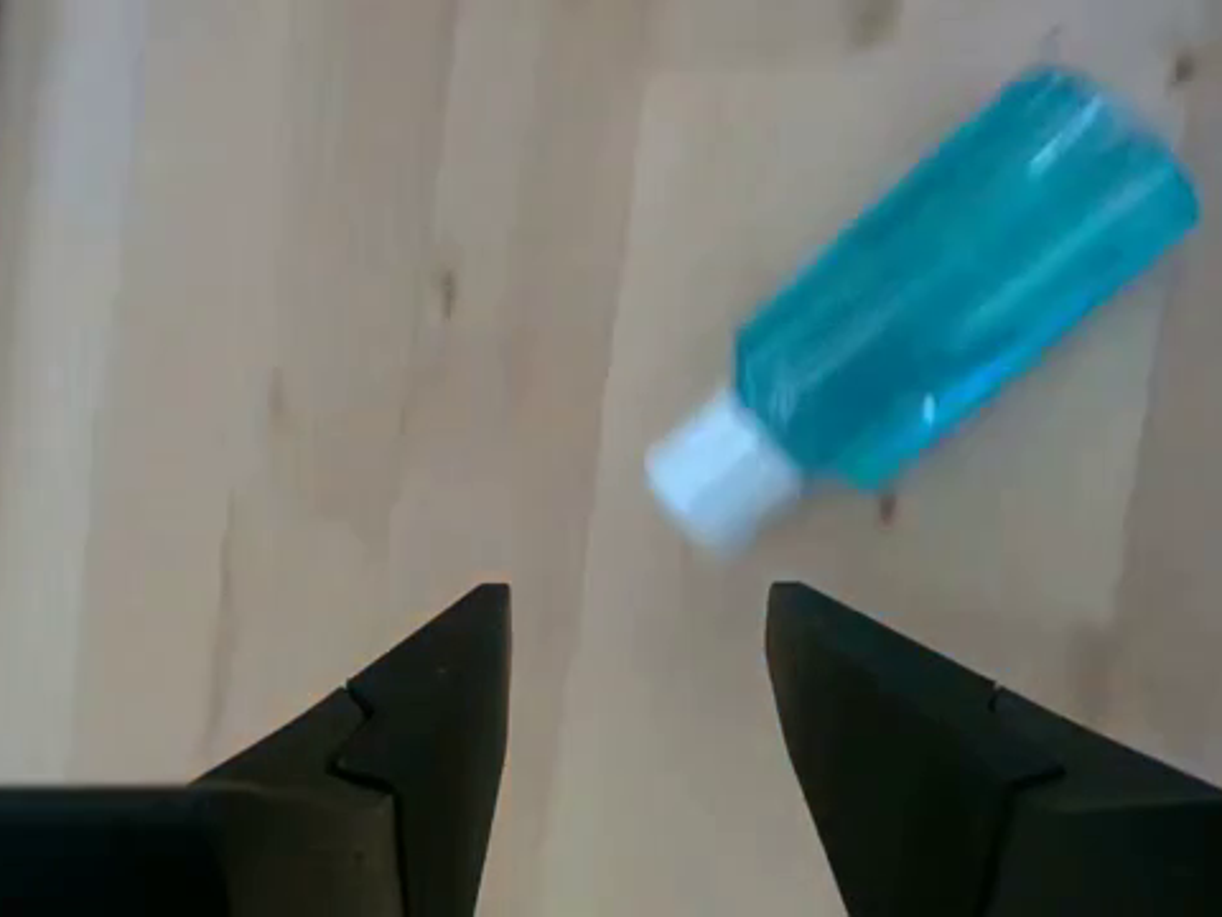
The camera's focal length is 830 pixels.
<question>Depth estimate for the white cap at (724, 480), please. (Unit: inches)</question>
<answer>5.5 inches</answer>
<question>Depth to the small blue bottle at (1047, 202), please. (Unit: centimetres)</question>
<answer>12.3 centimetres</answer>
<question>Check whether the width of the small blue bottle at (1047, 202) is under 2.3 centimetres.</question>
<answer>no</answer>
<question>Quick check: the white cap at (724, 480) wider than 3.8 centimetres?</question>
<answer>no</answer>
